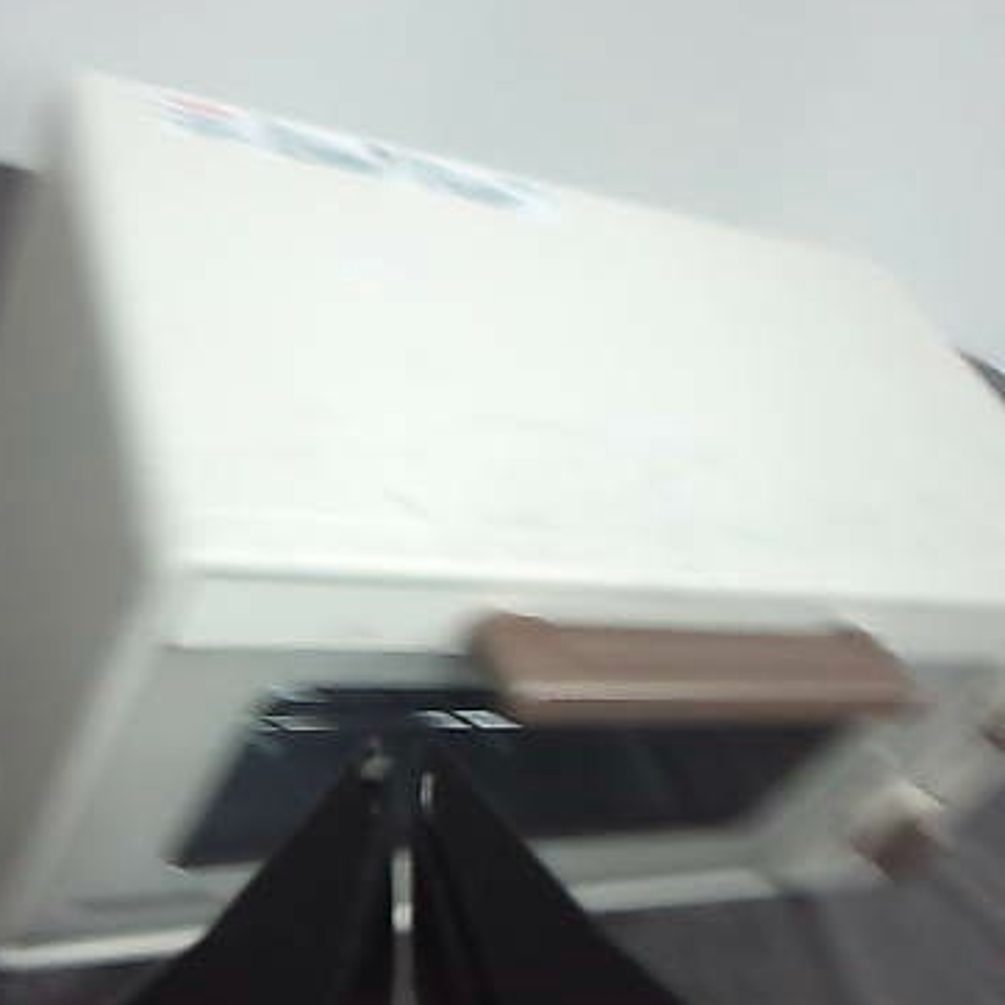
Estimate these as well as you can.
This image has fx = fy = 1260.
**I'm wondering whether the beige bar handle at (559, 673) is less wide than 1 cm.**
no

**Please report the distance between the lens and the beige bar handle at (559, 673). Roughly is fine.**
29 cm

